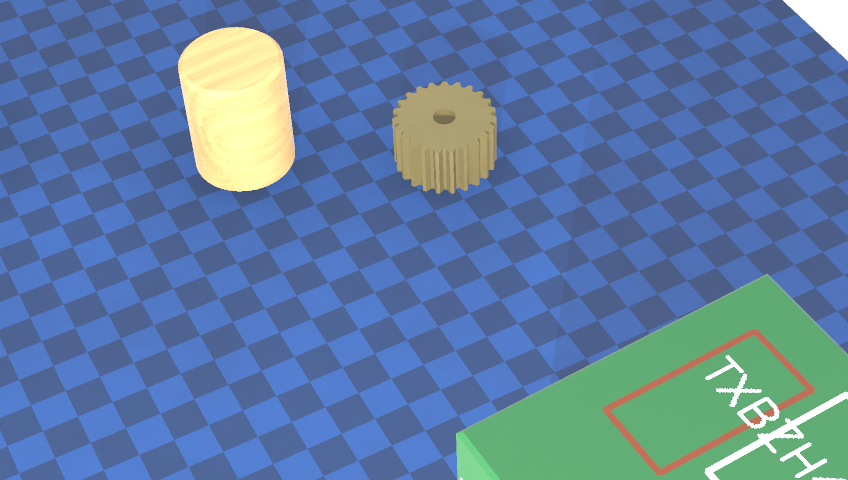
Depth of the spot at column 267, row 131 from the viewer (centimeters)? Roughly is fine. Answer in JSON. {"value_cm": 57}
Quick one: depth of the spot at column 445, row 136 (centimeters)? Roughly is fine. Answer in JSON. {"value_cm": 57}
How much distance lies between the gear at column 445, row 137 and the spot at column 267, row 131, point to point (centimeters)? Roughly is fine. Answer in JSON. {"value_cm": 6}
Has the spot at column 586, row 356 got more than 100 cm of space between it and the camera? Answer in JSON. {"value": false}
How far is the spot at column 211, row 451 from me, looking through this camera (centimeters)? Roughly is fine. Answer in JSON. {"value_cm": 51}
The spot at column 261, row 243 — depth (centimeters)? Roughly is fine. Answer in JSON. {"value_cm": 57}
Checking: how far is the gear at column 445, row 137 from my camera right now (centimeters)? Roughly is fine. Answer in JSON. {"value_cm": 57}
